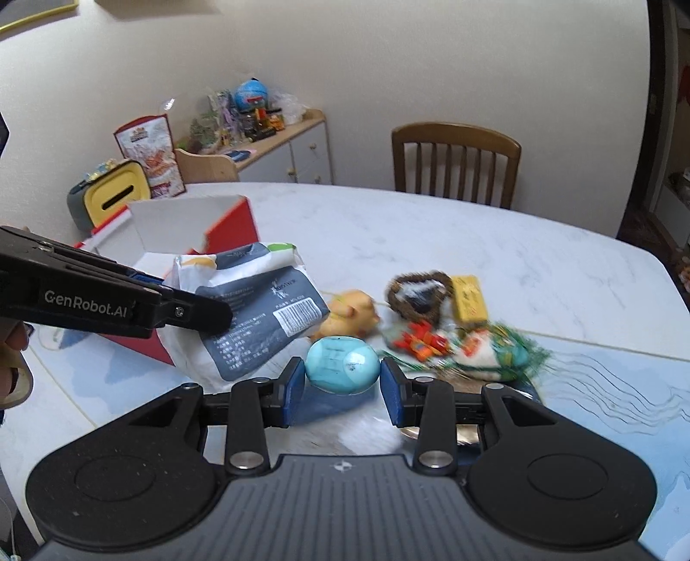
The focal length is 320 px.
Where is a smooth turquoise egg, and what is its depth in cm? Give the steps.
Pixel: (342, 364)
Opposite edges: (342, 336), (342, 395)
Size in the image = 395 − 336 = 59 px
Real size ≈ 2.7 cm
Depth = focal length × real size / size in the image = 320 × 2.7 / 59 = 14.6 cm
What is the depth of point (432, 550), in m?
0.034
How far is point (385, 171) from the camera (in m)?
1.233
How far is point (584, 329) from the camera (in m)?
0.309
